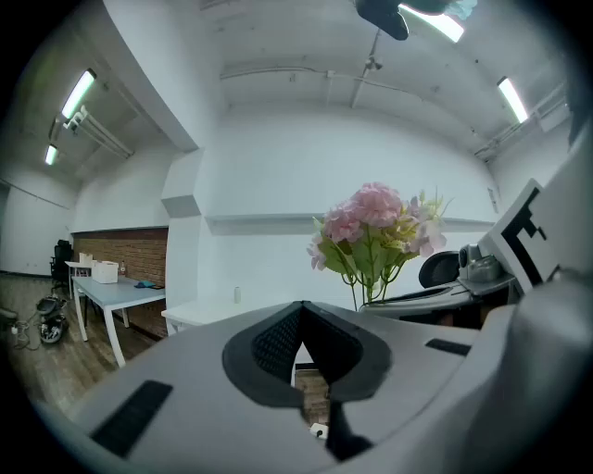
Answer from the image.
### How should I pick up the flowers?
Gently, by the stems.

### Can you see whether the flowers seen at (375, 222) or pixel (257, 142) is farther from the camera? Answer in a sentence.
I think pixel (257, 142).

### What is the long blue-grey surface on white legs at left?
It is a table.

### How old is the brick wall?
Can't tell from the photo.

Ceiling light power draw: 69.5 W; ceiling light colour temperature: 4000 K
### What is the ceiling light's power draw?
The ceiling light's power draw is 69.5 W.

